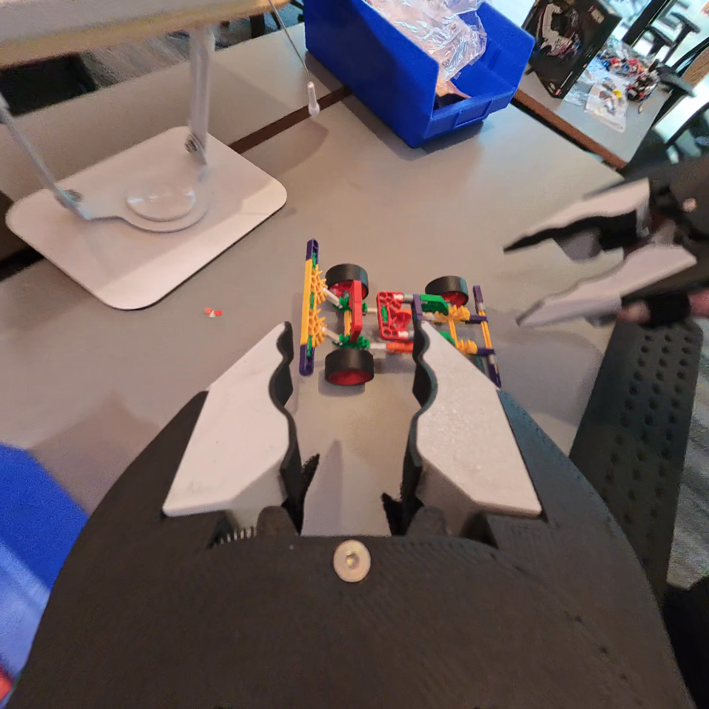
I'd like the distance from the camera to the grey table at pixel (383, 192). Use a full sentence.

The grey table at pixel (383, 192) sits 392 millimetres from the camera.

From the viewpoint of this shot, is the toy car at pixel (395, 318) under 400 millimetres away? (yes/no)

Yes.

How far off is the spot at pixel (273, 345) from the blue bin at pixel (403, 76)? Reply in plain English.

Straight-line distance, the blue bin at pixel (403, 76) to the spot at pixel (273, 345): 454 millimetres.

